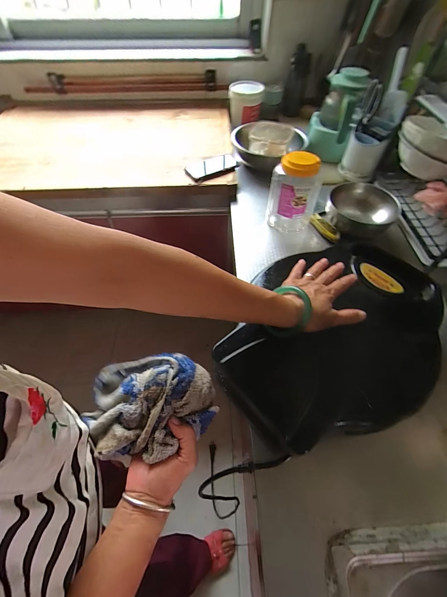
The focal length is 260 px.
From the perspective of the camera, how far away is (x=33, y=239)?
0.586 ft

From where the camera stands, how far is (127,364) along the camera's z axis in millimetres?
390

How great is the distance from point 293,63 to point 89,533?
4.561 ft

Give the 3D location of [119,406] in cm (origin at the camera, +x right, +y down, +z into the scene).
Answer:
(-13.7, 14.2, 33.8)

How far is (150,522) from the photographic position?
282 mm

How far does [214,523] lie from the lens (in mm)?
966

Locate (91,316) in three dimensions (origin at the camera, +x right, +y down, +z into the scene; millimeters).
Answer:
(-719, 98, 1395)

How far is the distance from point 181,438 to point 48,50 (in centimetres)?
135.9

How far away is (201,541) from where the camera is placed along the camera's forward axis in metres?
0.920

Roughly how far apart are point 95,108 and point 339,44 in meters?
0.959

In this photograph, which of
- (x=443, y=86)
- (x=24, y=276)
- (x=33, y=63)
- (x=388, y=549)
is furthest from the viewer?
(x=33, y=63)

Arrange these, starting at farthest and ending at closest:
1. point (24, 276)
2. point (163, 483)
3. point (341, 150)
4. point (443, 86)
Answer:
1. point (341, 150)
2. point (443, 86)
3. point (163, 483)
4. point (24, 276)

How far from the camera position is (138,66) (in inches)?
39.40

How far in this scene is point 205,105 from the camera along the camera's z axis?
1093 mm

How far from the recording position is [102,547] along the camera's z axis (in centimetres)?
26.9

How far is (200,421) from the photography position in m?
0.335

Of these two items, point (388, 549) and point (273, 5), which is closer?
point (388, 549)

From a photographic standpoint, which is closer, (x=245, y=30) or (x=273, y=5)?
(x=273, y=5)

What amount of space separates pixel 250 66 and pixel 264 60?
5.3 cm

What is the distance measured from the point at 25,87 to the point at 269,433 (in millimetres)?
1512

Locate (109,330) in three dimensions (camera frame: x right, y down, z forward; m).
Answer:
(-0.601, 0.168, 1.348)

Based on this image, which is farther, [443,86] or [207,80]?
[207,80]

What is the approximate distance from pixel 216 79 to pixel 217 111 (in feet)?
0.409
